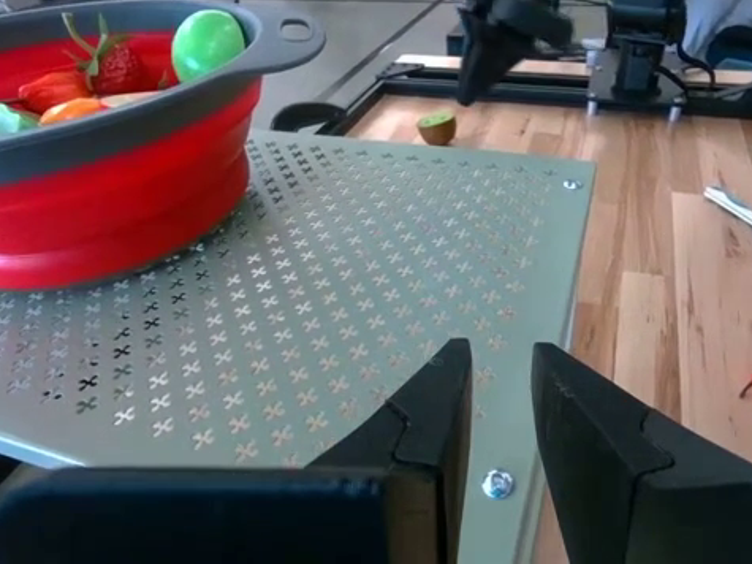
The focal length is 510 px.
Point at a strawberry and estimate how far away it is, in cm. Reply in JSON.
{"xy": [113, 70], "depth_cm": 28.9}
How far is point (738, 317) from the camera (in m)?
0.398
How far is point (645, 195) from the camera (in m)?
0.537
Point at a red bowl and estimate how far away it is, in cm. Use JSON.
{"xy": [81, 197], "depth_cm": 17.7}
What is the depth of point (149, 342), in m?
0.194
